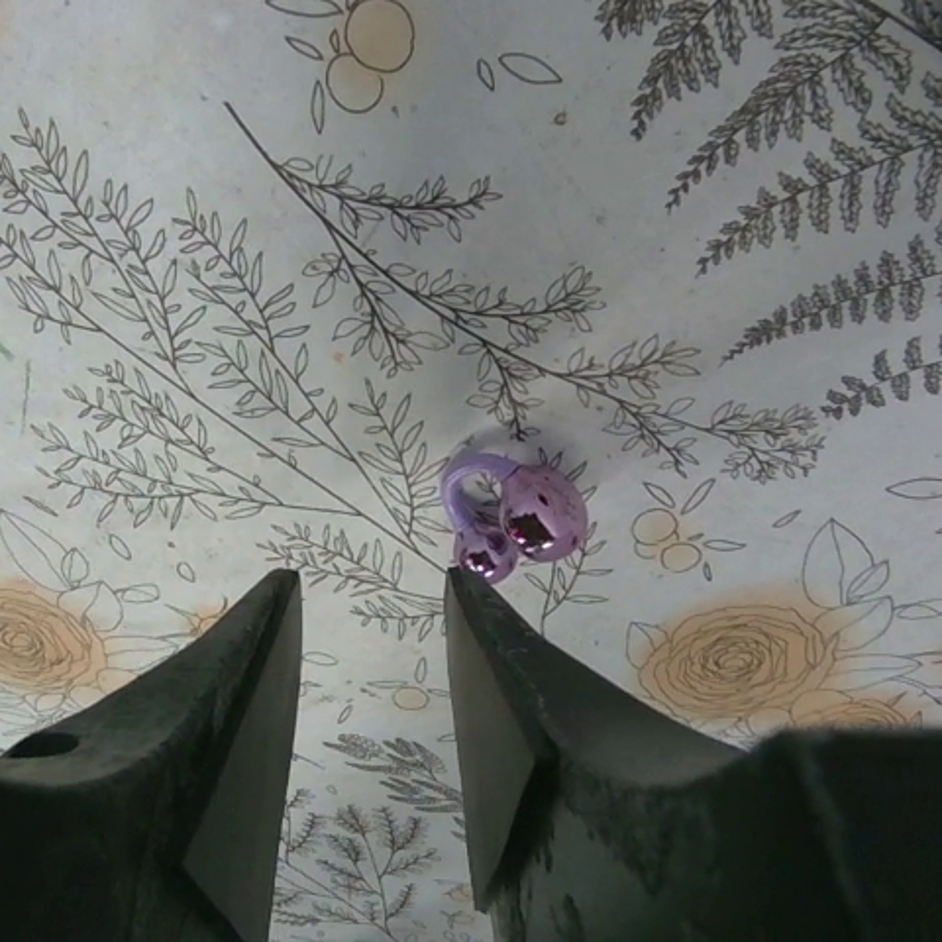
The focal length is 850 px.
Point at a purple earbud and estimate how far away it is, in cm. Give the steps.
Pixel: (544, 511)
Edge pixels: (452, 523), (581, 498)
Apparent size = sqrt((581 - 452)^2 + (523 - 498)^2) = 131 px
Real size: about 2.6 cm
Depth = focal length * real size / apparent size = 850 * 2.6 / 131 = 16.9 cm
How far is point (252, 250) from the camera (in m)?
0.142
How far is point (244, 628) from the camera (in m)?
0.110
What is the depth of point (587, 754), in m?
0.068
